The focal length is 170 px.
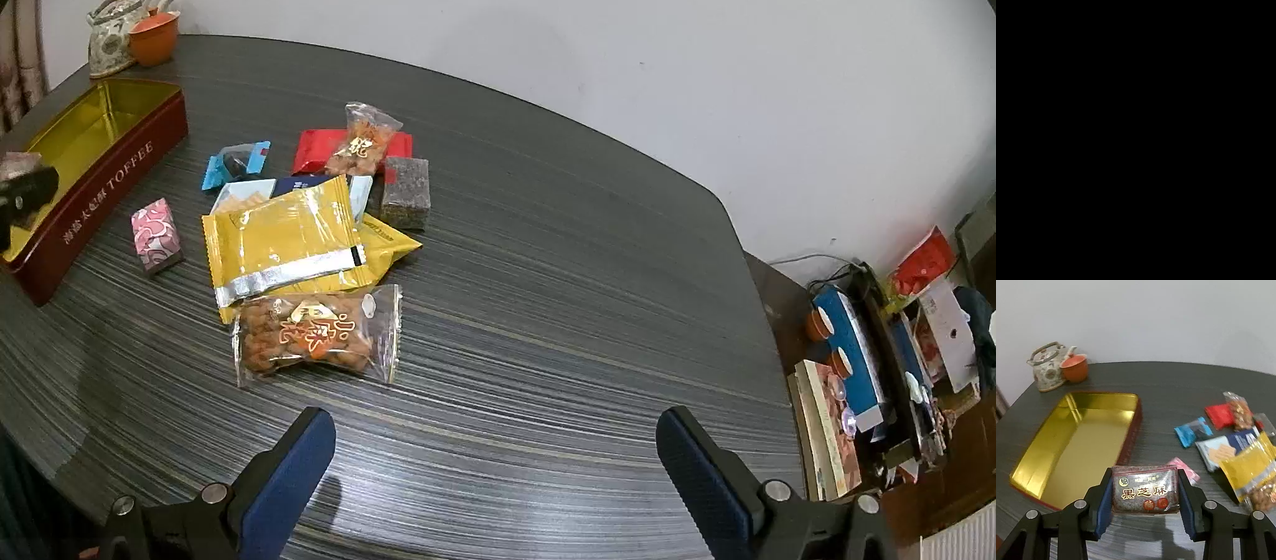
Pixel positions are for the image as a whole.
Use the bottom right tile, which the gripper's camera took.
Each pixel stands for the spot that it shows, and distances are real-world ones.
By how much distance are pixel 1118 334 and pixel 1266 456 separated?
0.510 metres

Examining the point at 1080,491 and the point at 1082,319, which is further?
the point at 1082,319

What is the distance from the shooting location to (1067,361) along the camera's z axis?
0.447 metres

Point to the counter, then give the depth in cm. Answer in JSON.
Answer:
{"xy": [1171, 387], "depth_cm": 40.7}

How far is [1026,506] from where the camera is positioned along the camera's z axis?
21.6 centimetres

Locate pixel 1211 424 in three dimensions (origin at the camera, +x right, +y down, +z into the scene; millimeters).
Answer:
(147, 7, 303)

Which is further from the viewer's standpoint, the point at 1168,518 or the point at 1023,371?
the point at 1023,371

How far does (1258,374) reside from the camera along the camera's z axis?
0.428 meters

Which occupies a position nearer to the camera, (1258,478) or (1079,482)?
(1258,478)

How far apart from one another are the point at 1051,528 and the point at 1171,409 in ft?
1.041

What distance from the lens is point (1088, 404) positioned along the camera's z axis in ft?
1.195

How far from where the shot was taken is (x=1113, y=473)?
0.104 m

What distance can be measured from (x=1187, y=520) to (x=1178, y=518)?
15.0 cm

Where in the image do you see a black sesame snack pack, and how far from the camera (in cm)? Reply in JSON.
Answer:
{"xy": [1145, 493], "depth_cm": 9.5}

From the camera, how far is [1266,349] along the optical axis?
0.378 m

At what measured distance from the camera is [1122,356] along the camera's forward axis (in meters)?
0.538

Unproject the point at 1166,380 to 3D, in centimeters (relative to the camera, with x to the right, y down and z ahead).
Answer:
(8.1, -10.7, 43.3)

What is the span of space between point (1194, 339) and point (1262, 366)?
0.256 metres

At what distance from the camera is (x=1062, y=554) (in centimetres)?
4.0
